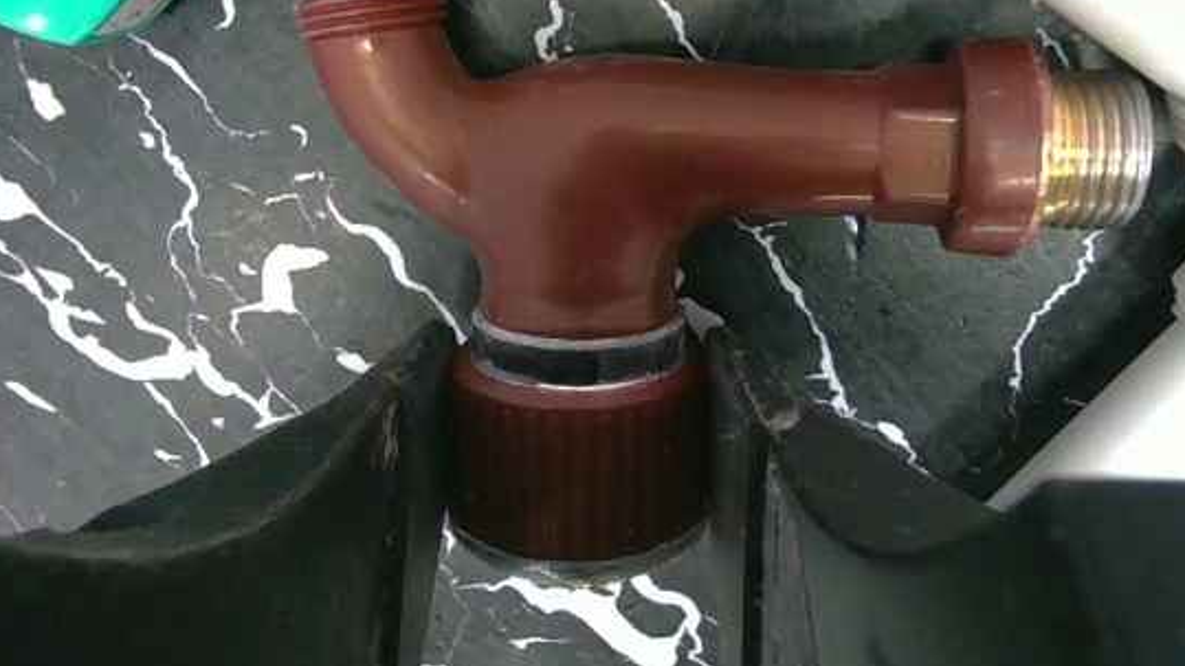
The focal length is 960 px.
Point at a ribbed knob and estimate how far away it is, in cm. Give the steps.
Location: (579, 460)
Edges: (454, 460), (705, 468)
Size in pixels = √((705 − 454)² + (468 − 460)²) = 251 px
Physical size ≈ 3.3 cm
Depth = focal length × physical size ÷ size in pixels = 960 × 3.3 ÷ 251 = 12.6 cm
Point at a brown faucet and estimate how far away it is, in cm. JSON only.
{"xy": [572, 159], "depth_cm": 11.7}
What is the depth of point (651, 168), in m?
0.116
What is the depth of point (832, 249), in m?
0.144
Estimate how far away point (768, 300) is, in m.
0.148
